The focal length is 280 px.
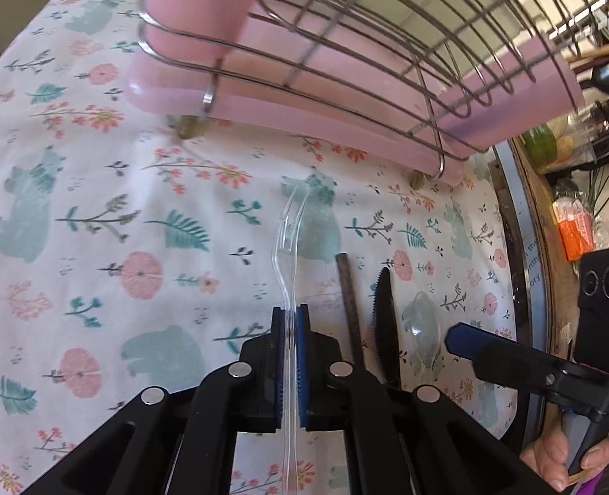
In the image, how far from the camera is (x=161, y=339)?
0.368 ft

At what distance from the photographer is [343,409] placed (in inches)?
2.81

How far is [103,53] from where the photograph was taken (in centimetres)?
12.1

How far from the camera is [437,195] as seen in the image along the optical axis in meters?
0.25

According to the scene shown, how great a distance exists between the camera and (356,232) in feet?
0.59

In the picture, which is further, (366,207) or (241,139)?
(366,207)

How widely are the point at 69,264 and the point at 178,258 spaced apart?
5.6cm

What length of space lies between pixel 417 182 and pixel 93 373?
0.27 meters

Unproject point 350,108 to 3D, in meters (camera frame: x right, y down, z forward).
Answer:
(0.028, -0.084, 0.155)

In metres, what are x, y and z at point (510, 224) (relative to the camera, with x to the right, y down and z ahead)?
(0.381, -0.041, 0.420)

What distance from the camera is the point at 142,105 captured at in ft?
0.37

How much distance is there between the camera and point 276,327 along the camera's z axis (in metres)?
0.11

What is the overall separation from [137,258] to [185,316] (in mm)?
36

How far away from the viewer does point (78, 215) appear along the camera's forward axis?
10.5 cm

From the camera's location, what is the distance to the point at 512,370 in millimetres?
90

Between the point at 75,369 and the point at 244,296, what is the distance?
0.09 meters

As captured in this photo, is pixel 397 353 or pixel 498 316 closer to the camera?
pixel 397 353

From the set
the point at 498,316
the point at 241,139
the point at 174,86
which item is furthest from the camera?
the point at 498,316

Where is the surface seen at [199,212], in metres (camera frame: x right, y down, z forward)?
(-0.053, -0.018, 0.135)

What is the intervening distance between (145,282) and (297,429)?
10.7cm

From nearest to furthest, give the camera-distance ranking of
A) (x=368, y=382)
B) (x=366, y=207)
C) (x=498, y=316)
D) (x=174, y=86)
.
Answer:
1. (x=368, y=382)
2. (x=174, y=86)
3. (x=366, y=207)
4. (x=498, y=316)

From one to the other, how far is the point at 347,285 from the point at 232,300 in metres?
0.07
